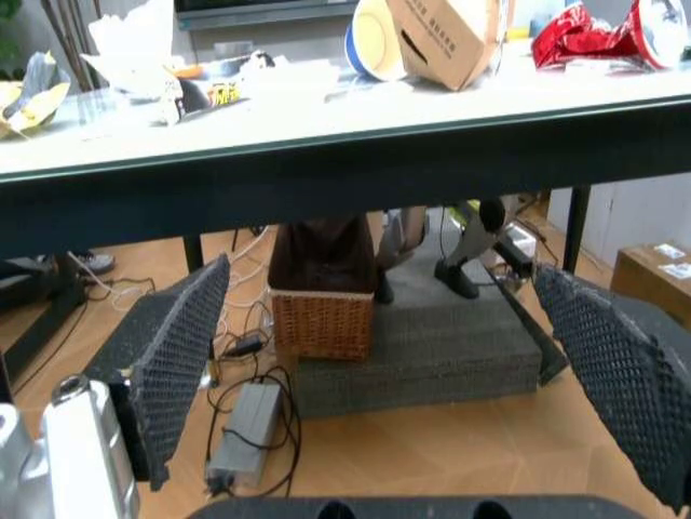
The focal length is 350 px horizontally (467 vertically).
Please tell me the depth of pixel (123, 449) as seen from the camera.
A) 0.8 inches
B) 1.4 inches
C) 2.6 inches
C

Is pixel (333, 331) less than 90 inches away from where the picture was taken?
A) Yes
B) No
A

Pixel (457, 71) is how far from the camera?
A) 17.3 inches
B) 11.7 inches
B

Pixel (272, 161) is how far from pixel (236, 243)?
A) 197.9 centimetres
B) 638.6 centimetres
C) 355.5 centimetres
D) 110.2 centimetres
A

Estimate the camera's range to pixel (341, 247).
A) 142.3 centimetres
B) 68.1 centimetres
A

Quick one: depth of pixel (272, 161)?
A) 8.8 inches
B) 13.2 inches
A

